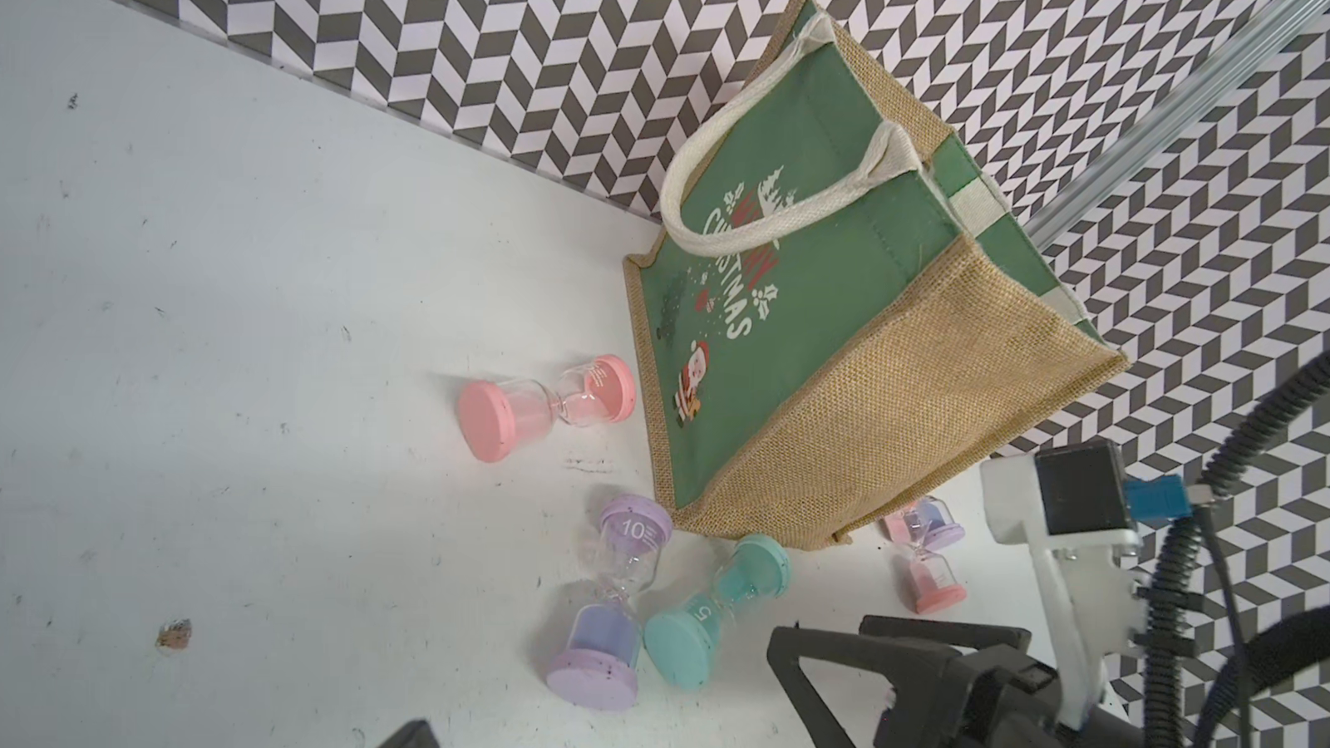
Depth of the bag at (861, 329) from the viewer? 26.9 cm
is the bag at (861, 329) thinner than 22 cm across nope
